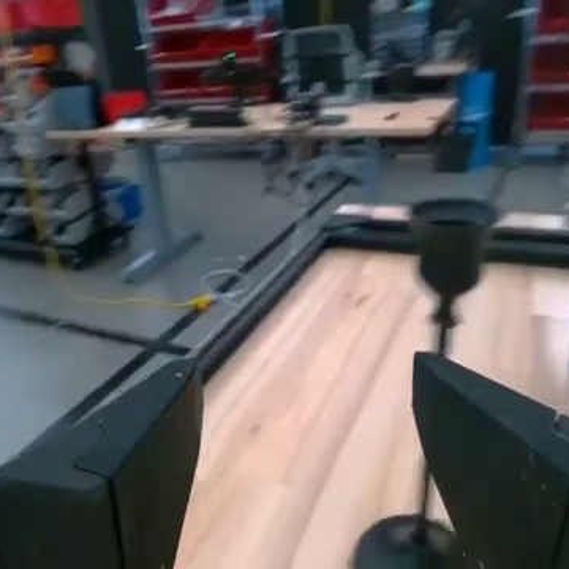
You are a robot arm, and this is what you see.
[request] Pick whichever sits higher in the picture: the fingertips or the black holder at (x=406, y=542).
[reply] The fingertips
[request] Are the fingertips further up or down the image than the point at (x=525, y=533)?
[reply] Up
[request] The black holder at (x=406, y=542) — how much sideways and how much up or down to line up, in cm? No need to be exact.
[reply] right 6 and down 16
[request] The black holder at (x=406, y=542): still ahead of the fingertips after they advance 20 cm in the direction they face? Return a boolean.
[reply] False
